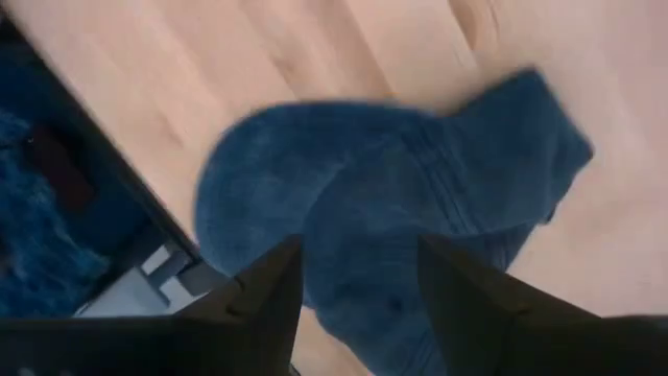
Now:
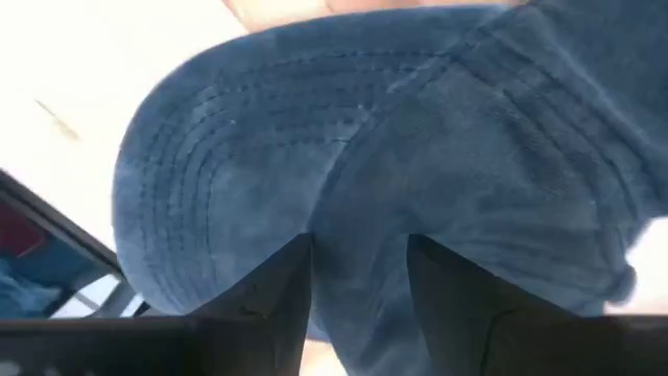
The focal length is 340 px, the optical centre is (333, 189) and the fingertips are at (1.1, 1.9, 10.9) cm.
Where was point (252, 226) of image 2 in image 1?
[276, 211]
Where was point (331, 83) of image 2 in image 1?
[334, 138]
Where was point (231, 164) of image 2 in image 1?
[270, 173]
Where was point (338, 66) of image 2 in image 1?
[339, 130]
